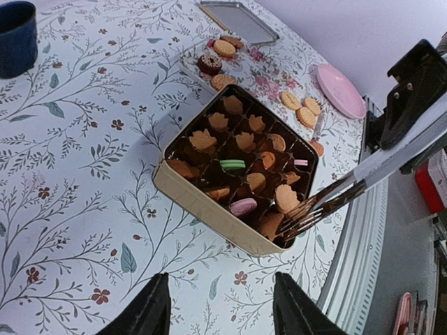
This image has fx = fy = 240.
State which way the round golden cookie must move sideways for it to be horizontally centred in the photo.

left

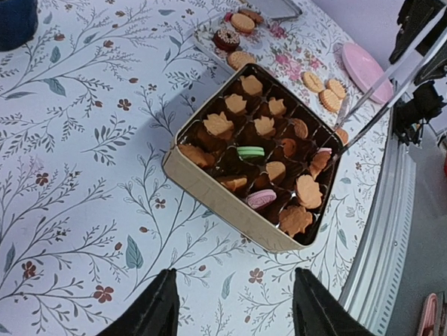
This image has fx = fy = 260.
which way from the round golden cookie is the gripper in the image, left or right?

left

